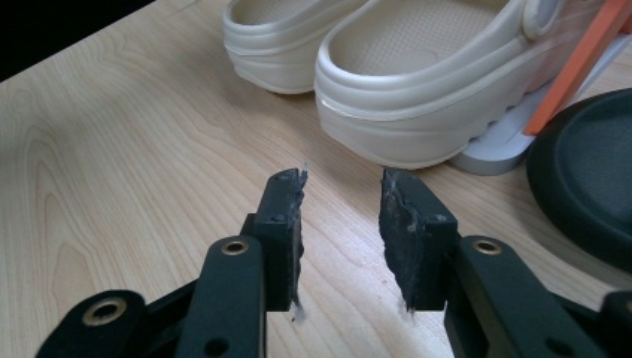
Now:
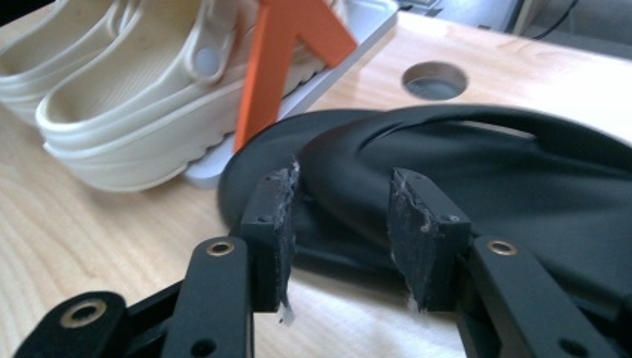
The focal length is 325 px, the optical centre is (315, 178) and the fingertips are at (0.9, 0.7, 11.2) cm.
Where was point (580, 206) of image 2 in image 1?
out of view
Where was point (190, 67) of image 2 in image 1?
[534, 12]
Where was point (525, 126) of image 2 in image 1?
out of view
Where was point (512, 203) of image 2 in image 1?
out of view
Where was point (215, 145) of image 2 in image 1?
[495, 121]
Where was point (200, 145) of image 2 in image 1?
[489, 119]
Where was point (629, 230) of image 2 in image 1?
out of view
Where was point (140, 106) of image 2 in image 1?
[469, 59]
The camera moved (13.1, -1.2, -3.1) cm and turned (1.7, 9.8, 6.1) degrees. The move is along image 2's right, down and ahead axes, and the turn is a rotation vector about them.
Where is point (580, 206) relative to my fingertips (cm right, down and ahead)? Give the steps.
In image 1: out of view, so can't triangulate
Depth by eye: about 16.0 cm
Right of the camera: about 13.2 cm
Down from the camera: about 1.4 cm
Offset = (right, down, depth) - fingertips = (13.2, 1.4, 16.0) - (0.9, 0.7, 11.2) = (12.3, 0.7, 4.8) cm
Is that point where the fingertips would close? no
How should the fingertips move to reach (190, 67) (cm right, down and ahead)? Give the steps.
In image 1: (534, 12)
Lens distortion: small
With the camera's turn undone = (534, 12) rotated by (-1.7, -9.8, -6.1) degrees = (443, 20)
Disparity in x = 443 - 190 = 253 px
Pixels from centre = 443 - 315 = 128 px
Depth = (focal length * move right - pixels from centre * move ahead) / disparity = (325 * 13.1 - 128 * (-3.1)) / 253 = (4257.5 - (-396.8)) / 253 = 4654.3 / 253 = 18.4 cm
Right of the camera = (x - centre x) * depth / focal length = (190 - 315) * 18.4 / 325 = -7.1 cm
Down from the camera = (y - centre y) * depth / focal length = (67 - 178) * 18.4 / 325 = -6.3 cm
Offset = (right, down, depth) - fingertips = (-7.1, -6.3, 18.4) - (0.9, 0.7, 11.2) = (-8.0, -7.0, 7.2) cm
Is that point where the fingertips would close? no
